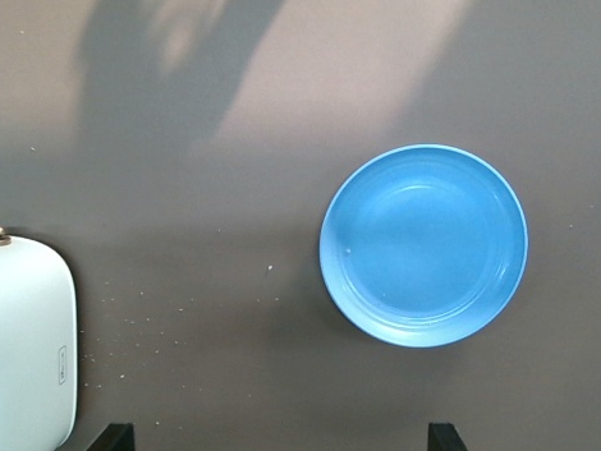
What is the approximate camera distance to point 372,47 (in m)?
0.467

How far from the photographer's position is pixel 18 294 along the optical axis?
0.412m

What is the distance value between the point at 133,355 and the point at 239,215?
0.189 metres

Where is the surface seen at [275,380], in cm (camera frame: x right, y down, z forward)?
(-2.6, 16.4, 52.0)

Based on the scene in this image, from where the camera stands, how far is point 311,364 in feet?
1.696

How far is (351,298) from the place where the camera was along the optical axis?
1.609ft

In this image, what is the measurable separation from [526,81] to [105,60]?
398 mm

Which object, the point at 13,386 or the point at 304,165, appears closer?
the point at 13,386

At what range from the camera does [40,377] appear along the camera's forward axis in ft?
1.430

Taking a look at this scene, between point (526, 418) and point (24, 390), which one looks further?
point (526, 418)

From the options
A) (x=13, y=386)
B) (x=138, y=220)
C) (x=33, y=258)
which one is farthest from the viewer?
(x=138, y=220)

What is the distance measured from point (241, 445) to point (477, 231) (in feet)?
1.111

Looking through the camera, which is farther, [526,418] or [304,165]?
[526,418]

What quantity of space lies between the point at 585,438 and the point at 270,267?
0.394 m

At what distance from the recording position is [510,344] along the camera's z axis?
1.667ft

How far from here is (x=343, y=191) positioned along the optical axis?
469 mm

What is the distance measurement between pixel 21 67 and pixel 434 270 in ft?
1.452

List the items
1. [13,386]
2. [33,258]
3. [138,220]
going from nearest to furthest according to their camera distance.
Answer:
[13,386] → [33,258] → [138,220]

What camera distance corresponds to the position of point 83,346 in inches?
20.47

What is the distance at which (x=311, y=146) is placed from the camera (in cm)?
48.2

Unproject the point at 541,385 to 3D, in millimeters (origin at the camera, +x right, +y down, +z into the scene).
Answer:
(259, 171, 515)

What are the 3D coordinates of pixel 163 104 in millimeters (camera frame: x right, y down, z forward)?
(-130, -115, 480)

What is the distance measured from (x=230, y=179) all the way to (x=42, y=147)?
185 millimetres
